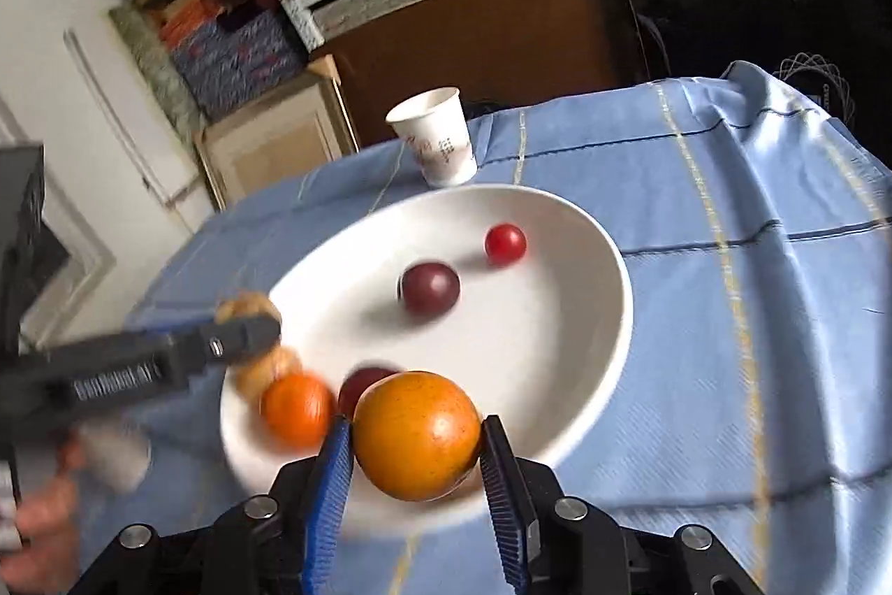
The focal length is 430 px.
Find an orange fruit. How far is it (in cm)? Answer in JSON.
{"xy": [417, 435], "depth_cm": 10.6}
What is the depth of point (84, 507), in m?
0.30
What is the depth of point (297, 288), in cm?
32.6
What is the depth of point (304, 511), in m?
0.08
